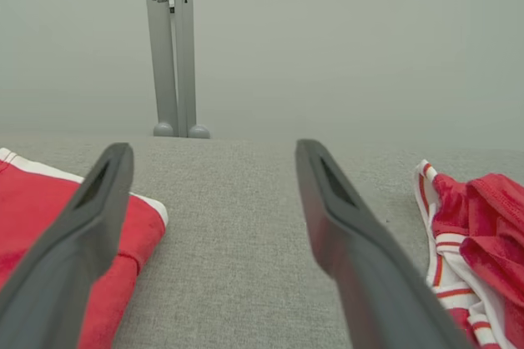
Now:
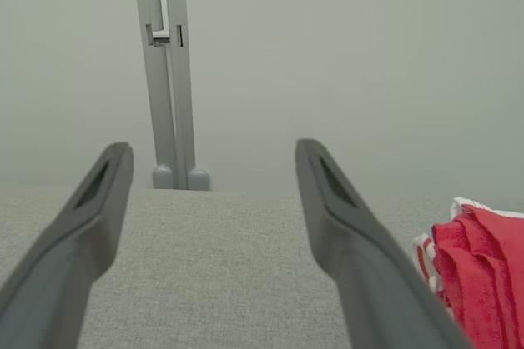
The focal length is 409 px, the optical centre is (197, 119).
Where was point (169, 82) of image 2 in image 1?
[172, 38]
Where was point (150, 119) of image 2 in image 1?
[152, 76]
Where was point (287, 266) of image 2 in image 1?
[294, 198]
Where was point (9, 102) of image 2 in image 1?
[10, 58]
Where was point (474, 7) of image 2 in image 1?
out of view
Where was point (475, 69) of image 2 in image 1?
[473, 30]
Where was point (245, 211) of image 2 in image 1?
[251, 154]
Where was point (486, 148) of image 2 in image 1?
[480, 109]
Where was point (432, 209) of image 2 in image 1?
[430, 154]
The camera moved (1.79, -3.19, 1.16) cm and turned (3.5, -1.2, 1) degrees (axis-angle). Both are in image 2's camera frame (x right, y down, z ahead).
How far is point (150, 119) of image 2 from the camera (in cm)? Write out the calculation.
In image 1: (152, 76)
Lens distortion: small
Without the rotation = (152, 76) rotated by (-3.5, 1.2, -1) degrees = (160, 102)
Shift in y = 102 - 119 = -17 px
Pixels from centre = 102 - 119 = -17 px
Depth = (focal length × move down - pixels from centre × move ahead) / shift = (409 × (-3.19) - (-17) × 1.16) / (-17) = (-1304.71 - (-19.72)) / (-17) = -1284.99 / (-17) = 75.6 cm
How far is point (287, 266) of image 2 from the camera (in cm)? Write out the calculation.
In image 1: (294, 198)
Lens distortion: small
Without the rotation = (294, 198) rotated by (-3.5, 1.2, -1) degrees = (306, 223)
Shift in y = 223 - 266 = -43 px
Pixels from centre = 223 - 119 = 104 px
Depth = (focal length × move down - pixels from centre × move ahead) / shift = (409 × (-3.19) - 104 × 1.16) / (-43) = (-1304.71 - 120.64) / (-43) = -1425.35 / (-43) = 33.1 cm
